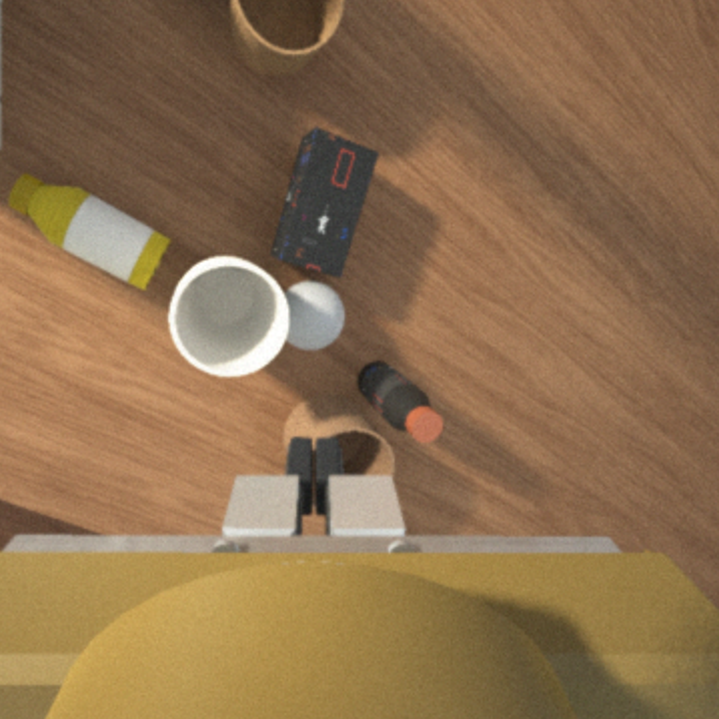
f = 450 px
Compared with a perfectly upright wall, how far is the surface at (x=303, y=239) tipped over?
~90°

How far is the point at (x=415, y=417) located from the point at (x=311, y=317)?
~12.9 centimetres

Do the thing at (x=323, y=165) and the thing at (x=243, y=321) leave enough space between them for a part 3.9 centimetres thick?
no

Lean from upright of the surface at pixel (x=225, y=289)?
~90°

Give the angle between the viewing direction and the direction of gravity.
~26°

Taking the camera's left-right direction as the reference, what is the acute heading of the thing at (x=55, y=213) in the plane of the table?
~33°

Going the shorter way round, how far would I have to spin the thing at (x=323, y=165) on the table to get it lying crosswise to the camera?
~71°

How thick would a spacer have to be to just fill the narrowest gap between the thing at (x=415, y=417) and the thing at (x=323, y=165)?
~11.6 centimetres

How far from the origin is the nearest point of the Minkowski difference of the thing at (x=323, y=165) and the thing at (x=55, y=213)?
~9.3 centimetres

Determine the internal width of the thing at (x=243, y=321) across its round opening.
~8.1 centimetres

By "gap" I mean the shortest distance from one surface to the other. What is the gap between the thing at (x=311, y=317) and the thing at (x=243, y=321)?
~1.0 centimetres

